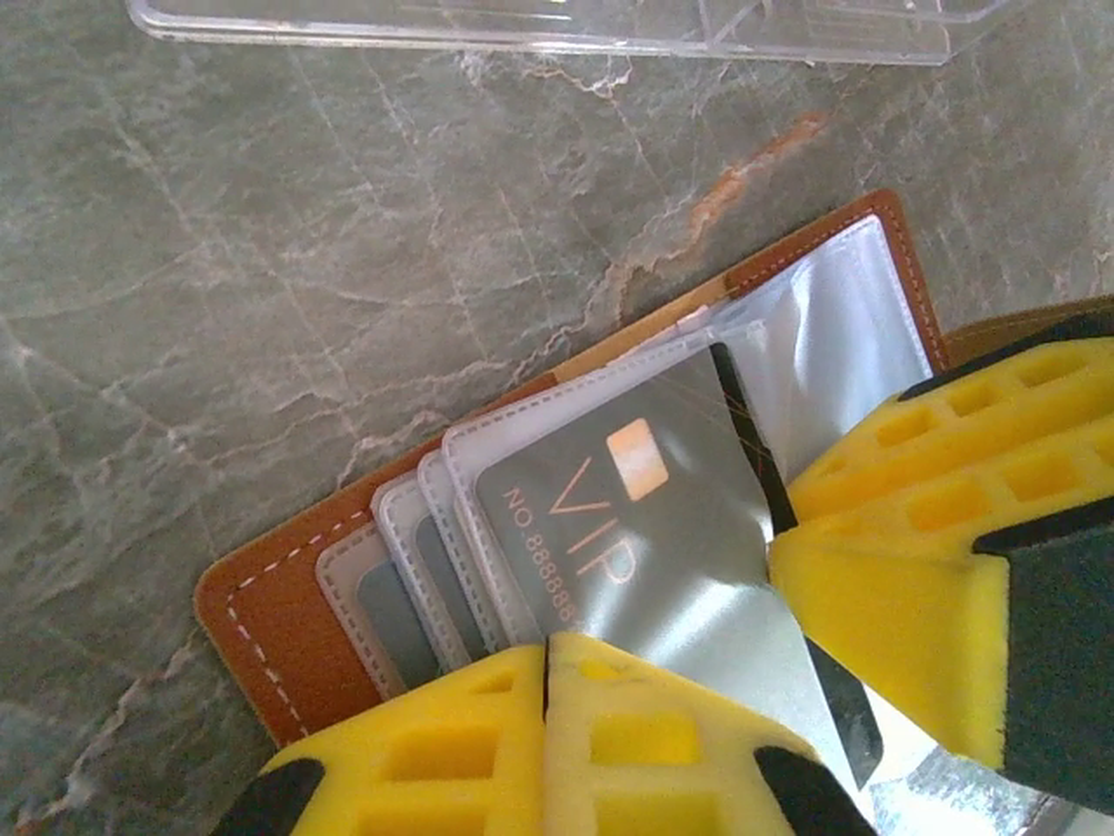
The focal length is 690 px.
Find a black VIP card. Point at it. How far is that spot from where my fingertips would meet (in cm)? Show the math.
Where the fingertips would meet: pixel (557, 673), depth ≈ 9.4 cm
Black VIP card: pixel (636, 505), depth ≈ 10.8 cm
Ahead = object depth − fingertip depth = 10.8 − 9.4 = 1.4 cm
Right of the fingertips ≈ 1.3 cm
Down from the fingertips ≈ -2.1 cm
Total distance = √(ahead² + right² + down²) = √(1.4² + 1.3² + (-2.1)²) = 2.8 cm
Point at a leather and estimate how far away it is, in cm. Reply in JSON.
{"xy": [261, 605], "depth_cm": 8.3}
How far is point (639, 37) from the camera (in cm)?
12.4
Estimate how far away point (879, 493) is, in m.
0.12
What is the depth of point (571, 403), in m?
0.11
